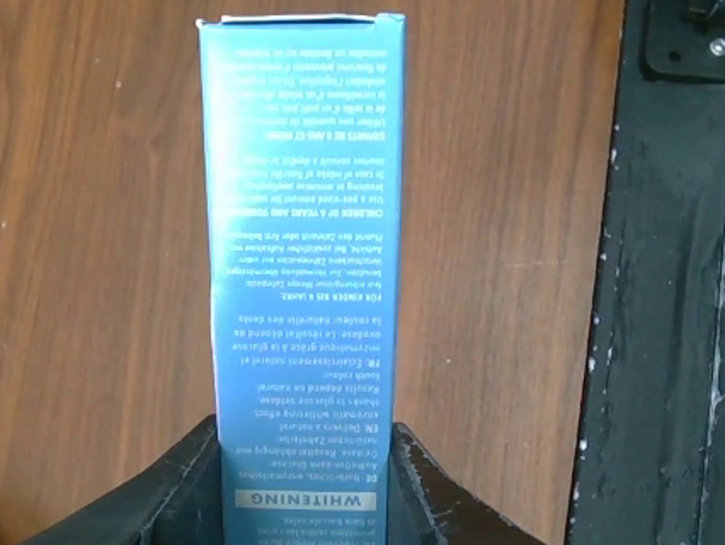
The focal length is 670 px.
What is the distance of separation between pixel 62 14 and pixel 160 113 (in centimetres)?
9.4

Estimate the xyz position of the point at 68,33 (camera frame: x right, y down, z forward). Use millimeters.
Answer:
(-179, -145, 407)

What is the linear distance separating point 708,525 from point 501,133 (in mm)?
228

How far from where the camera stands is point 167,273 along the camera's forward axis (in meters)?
0.371

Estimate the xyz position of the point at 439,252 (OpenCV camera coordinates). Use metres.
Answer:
(0.042, -0.010, 0.364)

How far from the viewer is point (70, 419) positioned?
1.170 ft

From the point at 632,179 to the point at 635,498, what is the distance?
0.546 ft

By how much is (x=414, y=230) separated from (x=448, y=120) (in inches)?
2.62

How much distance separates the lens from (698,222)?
0.353m

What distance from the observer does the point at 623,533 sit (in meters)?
0.324

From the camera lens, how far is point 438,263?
363 mm

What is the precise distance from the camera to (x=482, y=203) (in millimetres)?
368

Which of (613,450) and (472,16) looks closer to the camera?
(613,450)

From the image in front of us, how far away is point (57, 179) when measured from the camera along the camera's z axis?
0.387 metres

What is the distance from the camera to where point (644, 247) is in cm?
35.4

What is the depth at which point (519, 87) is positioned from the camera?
0.381 meters

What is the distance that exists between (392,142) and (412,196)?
0.263 meters

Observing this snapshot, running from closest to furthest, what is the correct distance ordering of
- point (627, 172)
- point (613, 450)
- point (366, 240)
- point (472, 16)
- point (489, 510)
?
point (489, 510) < point (366, 240) < point (613, 450) < point (627, 172) < point (472, 16)

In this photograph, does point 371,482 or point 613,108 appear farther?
point 613,108

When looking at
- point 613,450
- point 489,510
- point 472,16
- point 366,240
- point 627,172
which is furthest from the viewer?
point 472,16

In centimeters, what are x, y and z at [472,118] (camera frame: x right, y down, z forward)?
(6.1, -8.5, 37.9)

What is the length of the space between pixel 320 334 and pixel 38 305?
0.311 meters

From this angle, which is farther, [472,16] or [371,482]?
[472,16]
